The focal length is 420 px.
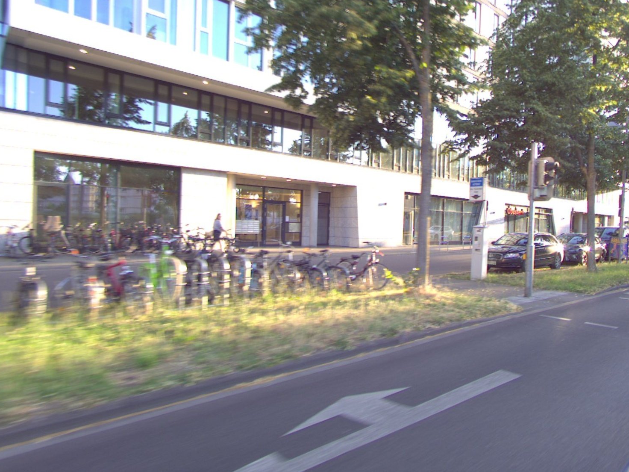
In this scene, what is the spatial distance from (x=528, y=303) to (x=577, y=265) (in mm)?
9741

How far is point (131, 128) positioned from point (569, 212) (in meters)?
45.3

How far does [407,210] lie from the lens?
3103 cm

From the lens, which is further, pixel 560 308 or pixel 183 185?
pixel 183 185

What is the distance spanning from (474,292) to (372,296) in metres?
2.62

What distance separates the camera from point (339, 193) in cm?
2660

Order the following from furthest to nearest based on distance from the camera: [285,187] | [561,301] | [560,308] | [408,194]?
[408,194]
[285,187]
[561,301]
[560,308]

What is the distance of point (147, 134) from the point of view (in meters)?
17.5

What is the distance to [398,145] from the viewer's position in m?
11.3

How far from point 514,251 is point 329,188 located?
13.8m

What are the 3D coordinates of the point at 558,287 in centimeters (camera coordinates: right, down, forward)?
(652, 133, 1127)

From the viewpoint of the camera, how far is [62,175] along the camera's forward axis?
16128 millimetres

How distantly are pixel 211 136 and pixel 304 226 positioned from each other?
302 inches

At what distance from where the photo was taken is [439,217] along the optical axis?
3179cm

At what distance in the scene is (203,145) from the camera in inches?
751

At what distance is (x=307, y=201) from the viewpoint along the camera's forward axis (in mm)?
25744

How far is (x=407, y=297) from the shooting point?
8.03 m

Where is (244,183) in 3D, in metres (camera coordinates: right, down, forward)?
(-3.82, -2.78, 23.20)

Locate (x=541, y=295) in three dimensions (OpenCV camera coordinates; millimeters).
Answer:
(5389, 1362, 10045)

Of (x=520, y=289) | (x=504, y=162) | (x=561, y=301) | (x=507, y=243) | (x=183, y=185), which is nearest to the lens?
(x=561, y=301)

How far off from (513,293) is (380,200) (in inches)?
670

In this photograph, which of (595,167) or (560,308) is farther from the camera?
(595,167)

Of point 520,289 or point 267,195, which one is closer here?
point 520,289
